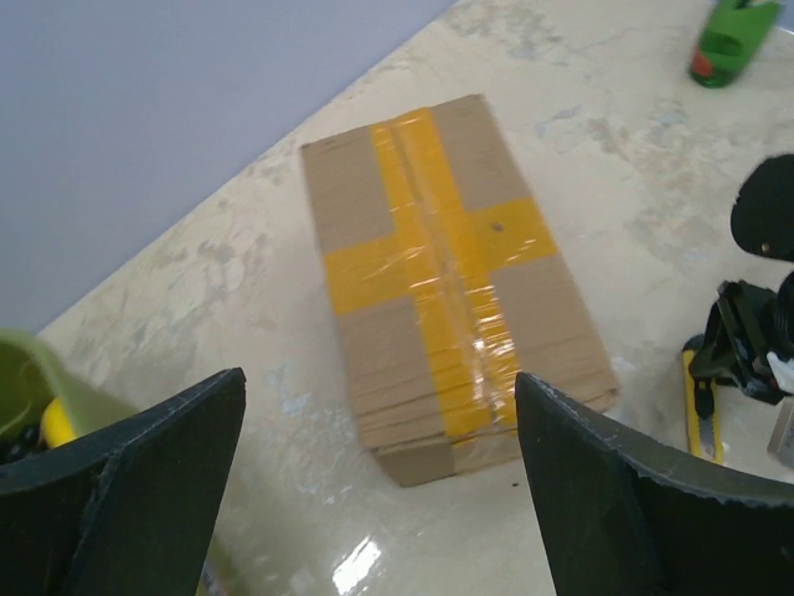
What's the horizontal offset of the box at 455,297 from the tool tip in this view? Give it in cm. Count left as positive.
-4.1
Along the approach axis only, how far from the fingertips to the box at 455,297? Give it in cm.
12.4
